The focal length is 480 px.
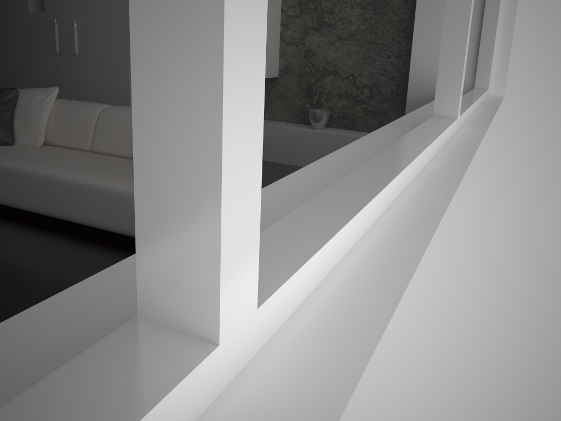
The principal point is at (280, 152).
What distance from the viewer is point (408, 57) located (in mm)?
4558

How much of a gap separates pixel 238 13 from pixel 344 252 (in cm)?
54

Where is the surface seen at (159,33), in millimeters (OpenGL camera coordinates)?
(-115, 114, -459)

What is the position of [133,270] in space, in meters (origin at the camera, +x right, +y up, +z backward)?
(-0.24, -0.19, -0.77)

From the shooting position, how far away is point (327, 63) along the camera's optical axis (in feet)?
16.2

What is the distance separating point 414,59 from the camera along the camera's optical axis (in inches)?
168

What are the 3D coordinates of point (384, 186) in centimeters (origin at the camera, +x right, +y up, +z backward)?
(23, -8, -109)

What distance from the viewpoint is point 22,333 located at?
0.60 m

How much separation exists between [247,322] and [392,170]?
767 millimetres

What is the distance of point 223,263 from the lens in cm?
48

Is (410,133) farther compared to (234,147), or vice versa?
(410,133)

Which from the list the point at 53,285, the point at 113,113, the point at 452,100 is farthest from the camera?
the point at 113,113

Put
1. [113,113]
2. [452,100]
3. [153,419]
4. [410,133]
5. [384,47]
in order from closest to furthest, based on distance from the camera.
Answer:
[153,419] < [410,133] < [452,100] < [113,113] < [384,47]

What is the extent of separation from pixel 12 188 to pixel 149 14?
3.25 m

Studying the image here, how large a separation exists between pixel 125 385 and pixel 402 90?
448cm

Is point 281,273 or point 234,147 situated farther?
point 281,273

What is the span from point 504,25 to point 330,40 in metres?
1.63

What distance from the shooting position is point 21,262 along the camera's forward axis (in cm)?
265

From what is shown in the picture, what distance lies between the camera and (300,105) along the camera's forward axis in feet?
16.9

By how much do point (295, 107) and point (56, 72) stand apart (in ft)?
11.0

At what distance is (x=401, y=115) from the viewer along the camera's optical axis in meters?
4.68

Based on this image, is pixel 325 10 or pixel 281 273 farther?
pixel 325 10

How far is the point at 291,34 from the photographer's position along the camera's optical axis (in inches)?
199
